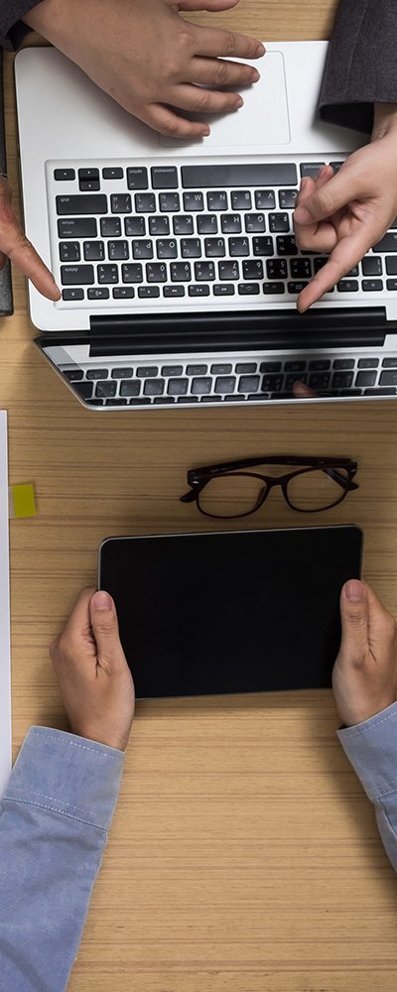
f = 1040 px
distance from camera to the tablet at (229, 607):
82cm.
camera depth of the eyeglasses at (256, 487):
84cm.
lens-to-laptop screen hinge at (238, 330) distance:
78cm.
